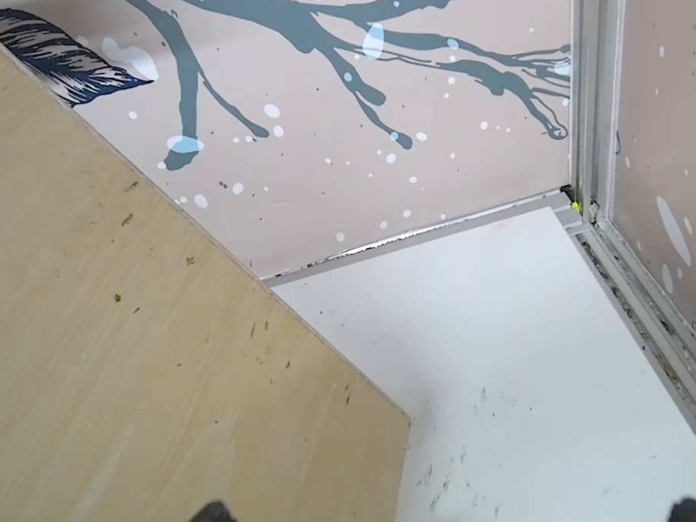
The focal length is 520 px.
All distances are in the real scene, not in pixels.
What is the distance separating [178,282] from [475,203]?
406mm

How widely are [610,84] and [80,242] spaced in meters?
0.459

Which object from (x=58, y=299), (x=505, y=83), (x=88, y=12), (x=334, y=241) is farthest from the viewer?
(x=334, y=241)

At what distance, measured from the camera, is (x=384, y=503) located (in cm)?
32.1

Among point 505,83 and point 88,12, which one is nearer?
point 88,12

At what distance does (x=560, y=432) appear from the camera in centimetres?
37.5

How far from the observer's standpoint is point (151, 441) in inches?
9.11

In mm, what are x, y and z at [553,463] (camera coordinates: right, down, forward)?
(151, 137, 362)

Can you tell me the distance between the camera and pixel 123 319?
0.780 feet

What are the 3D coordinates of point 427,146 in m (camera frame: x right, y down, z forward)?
(0.088, -0.115, 0.543)

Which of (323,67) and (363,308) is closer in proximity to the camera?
(323,67)

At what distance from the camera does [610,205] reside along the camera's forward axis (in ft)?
1.803

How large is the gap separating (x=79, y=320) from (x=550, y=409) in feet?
1.044

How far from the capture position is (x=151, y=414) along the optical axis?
9.23 inches

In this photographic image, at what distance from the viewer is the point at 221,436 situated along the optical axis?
0.255m

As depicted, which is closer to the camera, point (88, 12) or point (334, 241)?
point (88, 12)

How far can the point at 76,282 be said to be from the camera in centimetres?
22.9

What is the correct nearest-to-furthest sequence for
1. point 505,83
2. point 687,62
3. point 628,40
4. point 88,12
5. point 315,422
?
point 315,422
point 687,62
point 628,40
point 88,12
point 505,83

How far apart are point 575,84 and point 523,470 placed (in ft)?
1.162

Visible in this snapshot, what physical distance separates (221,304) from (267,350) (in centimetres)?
3.4

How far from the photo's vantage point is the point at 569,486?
13.67 inches

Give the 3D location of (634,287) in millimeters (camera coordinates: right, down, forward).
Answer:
(295, 26, 487)
